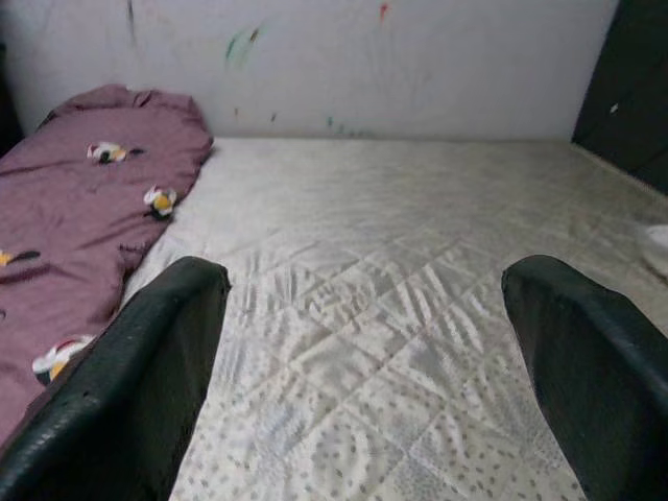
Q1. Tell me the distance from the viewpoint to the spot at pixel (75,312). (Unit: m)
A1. Somewhere near 0.622 m.

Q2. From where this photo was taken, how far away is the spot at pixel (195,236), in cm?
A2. Approximately 86.3 cm.

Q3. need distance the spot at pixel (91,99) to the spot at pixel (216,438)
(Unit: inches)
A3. roughly 45.6 in

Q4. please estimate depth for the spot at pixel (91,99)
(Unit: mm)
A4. The spot at pixel (91,99) sits about 1254 mm away.

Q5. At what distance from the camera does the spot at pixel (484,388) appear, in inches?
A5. About 22.1 in.

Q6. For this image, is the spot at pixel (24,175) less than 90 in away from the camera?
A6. yes

